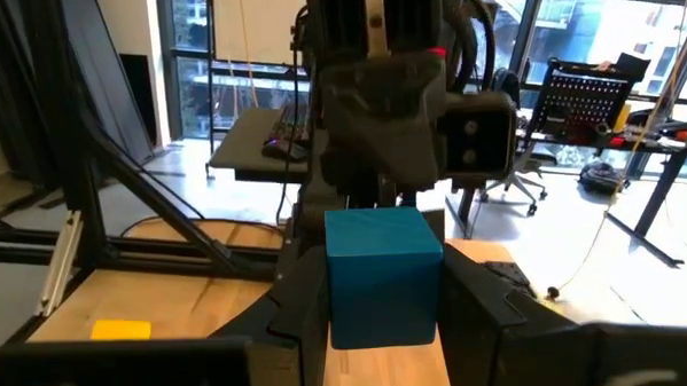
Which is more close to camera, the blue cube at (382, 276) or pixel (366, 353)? the blue cube at (382, 276)
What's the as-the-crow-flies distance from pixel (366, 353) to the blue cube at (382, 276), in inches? 18.0 inches
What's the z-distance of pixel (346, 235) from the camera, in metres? 0.102 metres
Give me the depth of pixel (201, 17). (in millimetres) 3160 millimetres
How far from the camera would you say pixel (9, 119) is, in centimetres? 222.6 centimetres
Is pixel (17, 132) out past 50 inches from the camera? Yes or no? yes
